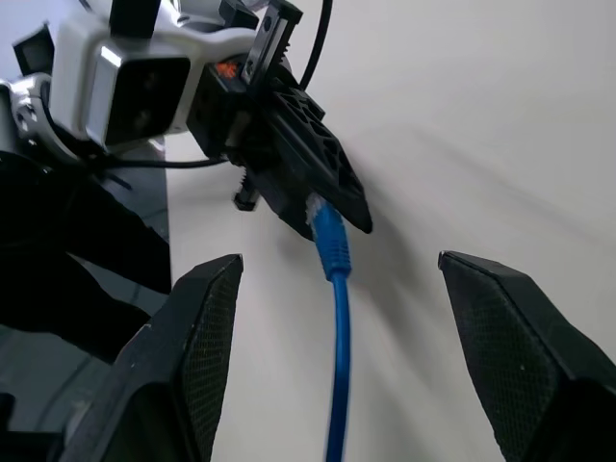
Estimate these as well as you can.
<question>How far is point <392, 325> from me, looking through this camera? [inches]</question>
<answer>7.0</answer>
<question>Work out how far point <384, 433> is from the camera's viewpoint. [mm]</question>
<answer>147</answer>
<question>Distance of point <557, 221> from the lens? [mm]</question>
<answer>177</answer>
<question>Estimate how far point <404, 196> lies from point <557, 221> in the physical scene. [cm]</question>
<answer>7.8</answer>
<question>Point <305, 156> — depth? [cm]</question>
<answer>14.8</answer>
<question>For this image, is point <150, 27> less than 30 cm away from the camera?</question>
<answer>Yes.</answer>
